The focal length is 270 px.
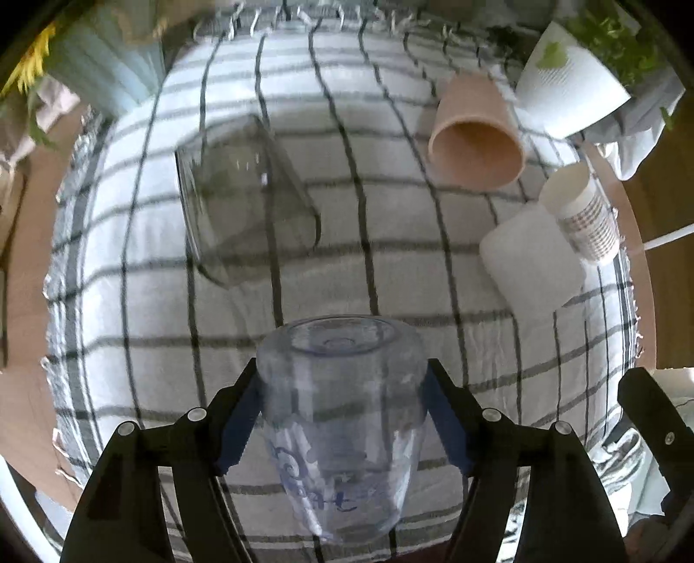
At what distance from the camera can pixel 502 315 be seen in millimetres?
179

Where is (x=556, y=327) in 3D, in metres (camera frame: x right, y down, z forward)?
(0.193, 0.030, 0.185)

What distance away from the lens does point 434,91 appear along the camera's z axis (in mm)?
211

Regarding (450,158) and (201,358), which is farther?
(450,158)

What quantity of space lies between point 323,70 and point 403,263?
0.710 ft

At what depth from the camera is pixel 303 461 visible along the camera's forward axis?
3.61 inches

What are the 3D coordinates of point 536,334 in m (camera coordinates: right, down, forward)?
(0.163, 0.034, 0.181)

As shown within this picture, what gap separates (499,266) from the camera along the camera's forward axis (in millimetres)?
151

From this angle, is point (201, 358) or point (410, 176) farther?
point (410, 176)

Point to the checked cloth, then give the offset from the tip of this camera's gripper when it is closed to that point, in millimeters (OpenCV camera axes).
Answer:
[390,269], offset (31, -51, 43)

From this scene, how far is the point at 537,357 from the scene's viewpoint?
178 mm

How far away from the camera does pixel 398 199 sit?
0.182 meters

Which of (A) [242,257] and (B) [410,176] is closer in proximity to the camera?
(A) [242,257]

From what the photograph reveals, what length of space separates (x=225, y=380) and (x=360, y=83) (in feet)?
0.917

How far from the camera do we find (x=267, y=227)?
4.24 inches

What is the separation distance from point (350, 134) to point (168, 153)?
157 millimetres

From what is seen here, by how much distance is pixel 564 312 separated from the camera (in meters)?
0.189

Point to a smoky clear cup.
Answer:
(243, 203)

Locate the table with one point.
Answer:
(26, 303)

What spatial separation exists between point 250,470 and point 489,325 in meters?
0.198
